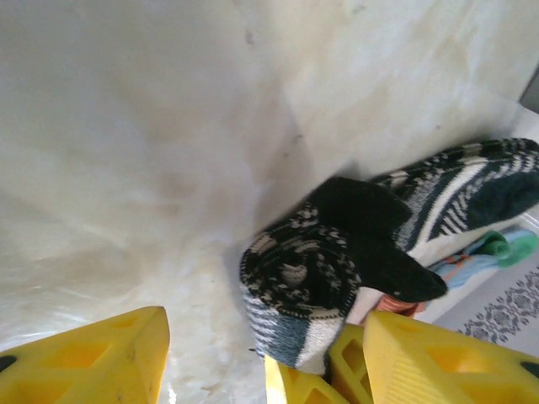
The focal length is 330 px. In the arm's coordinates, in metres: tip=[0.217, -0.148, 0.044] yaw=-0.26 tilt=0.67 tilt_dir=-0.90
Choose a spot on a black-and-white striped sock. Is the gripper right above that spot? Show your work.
Black-and-white striped sock: at (295, 282)
Where the gripper would land: (213, 242)
Error right in the image: about 0.018 m
Error up in the image: about -0.009 m
Image right, in the arm's axes = (cos(yaw), sin(yaw)) = (cos(-0.26), sin(-0.26)) = (0.966, -0.257)
Image up, in the arm's axes = (-sin(yaw), cos(yaw)) = (0.257, 0.966)
Move = error right * image right + error up * image up = 0.018 * (0.966, -0.257) + (-0.009) * (0.257, 0.966) = (0.015, -0.013) m
New position = tip + move = (0.217, -0.148) + (0.015, -0.013) = (0.232, -0.161) m
Length of the move = sqrt(0.015^2 + (-0.013)^2) = 0.01985 m
Lined up (within 0.02 m)? 0.01985 < 0.02, so yes
